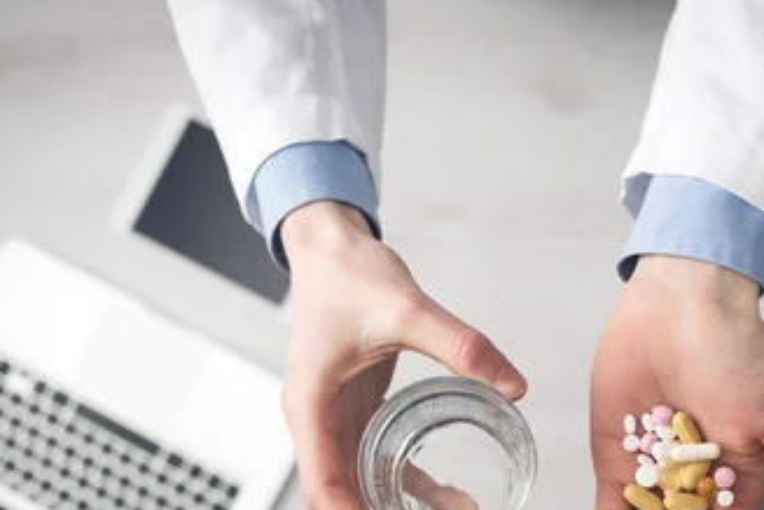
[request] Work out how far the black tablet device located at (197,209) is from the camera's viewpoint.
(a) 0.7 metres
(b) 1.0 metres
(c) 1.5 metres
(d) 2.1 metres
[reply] c
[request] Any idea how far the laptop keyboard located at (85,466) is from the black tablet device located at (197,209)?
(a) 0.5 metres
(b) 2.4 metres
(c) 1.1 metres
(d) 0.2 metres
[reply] d
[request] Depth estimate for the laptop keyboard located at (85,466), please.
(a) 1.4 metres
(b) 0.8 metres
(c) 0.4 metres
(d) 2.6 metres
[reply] a
